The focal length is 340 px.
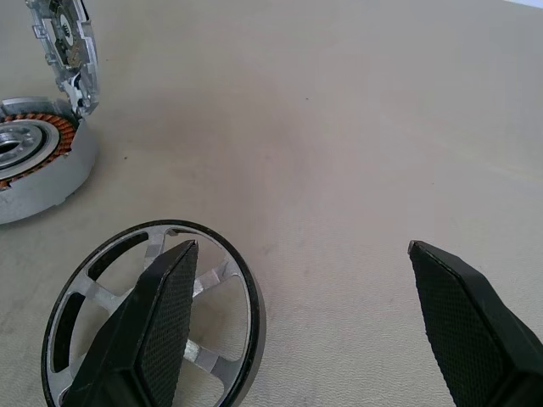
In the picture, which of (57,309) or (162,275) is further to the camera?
(57,309)

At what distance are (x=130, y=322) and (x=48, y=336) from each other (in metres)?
0.09

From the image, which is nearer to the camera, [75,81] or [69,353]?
[69,353]

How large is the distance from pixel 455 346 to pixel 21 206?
8.24 inches

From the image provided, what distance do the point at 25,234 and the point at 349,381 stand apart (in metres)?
0.18

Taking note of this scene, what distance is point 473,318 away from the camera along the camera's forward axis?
7.0 centimetres

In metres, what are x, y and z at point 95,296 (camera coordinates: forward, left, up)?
(0.141, 0.073, -0.039)

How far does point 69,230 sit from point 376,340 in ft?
0.55

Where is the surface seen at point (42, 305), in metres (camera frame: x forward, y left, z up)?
(0.157, 0.106, -0.048)

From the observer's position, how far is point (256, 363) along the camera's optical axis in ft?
0.41

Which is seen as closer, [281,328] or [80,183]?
[281,328]

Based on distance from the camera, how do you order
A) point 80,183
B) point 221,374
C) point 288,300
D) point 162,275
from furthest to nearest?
1. point 80,183
2. point 288,300
3. point 221,374
4. point 162,275

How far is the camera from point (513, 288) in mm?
166

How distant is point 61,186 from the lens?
19.1cm

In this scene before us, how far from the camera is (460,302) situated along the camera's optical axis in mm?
75

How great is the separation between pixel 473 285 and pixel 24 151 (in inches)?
8.76

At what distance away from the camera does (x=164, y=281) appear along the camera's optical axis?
0.253 feet

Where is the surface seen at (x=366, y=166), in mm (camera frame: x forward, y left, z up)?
(219, -65, 25)

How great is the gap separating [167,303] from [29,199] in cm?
15.4

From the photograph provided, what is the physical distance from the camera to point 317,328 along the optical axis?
0.15 metres

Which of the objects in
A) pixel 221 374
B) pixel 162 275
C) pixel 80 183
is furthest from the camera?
pixel 80 183

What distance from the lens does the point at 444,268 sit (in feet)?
0.27

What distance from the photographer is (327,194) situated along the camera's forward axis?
0.20 m
